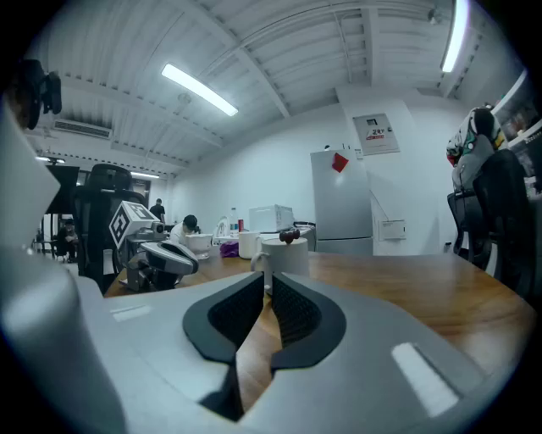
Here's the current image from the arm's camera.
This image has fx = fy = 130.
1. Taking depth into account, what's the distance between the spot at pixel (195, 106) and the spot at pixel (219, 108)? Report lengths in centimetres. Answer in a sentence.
A string stretched from the spot at pixel (195, 106) to the spot at pixel (219, 108) would measure 59 cm.
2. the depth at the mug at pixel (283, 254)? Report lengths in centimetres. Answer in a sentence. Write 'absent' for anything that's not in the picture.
The image puts the mug at pixel (283, 254) at a depth of 18 cm.
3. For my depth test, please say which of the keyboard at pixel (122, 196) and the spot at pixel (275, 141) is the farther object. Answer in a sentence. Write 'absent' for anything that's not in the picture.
absent
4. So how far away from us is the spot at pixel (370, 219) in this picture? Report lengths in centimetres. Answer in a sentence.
The camera sees the spot at pixel (370, 219) at a depth of 91 cm.
